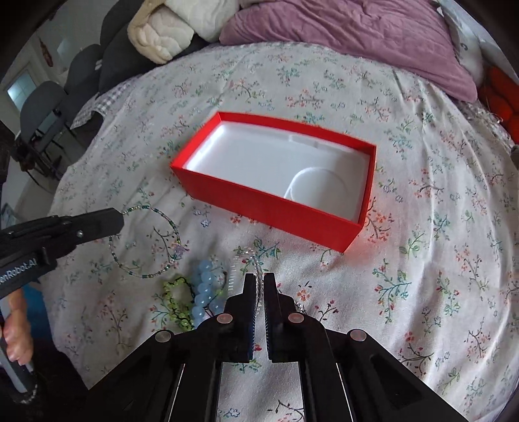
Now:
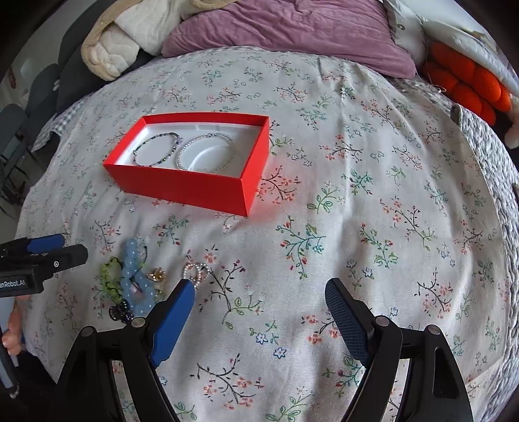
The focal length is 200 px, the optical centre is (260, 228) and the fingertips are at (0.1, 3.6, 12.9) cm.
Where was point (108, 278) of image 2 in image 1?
[174, 302]
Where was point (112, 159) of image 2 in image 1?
[181, 161]
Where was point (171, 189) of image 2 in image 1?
[260, 209]
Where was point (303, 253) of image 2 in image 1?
[392, 298]
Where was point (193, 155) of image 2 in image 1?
[293, 175]
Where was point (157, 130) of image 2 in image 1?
[236, 131]
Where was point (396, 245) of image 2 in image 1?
[461, 295]
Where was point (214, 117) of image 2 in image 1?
[312, 131]
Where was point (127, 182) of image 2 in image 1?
[199, 191]
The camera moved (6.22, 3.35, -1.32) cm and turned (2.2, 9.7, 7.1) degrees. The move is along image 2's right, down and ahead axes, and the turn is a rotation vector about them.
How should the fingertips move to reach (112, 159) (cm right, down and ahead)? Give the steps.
Same point in image 1: (181, 161)
Lens distortion: too large to triangulate
Depth by eye: about 18.3 cm
Right of the camera: about -17.9 cm
Down from the camera: about -8.3 cm
Offset = (right, down, depth) - fingertips = (-17.9, -8.3, 18.3) - (0.1, 3.6, 12.9) = (-18.0, -11.9, 5.4) cm
Between the fingers? no
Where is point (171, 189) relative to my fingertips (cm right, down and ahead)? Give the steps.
Same point in image 1: (260, 209)
Lens distortion: too large to triangulate
Depth by eye: about 18.4 cm
Right of the camera: about -9.0 cm
Down from the camera: about -4.0 cm
Offset = (right, down, depth) - fingertips = (-9.0, -4.0, 18.4) - (0.1, 3.6, 12.9) = (-9.1, -7.6, 5.5) cm
Between the fingers? no
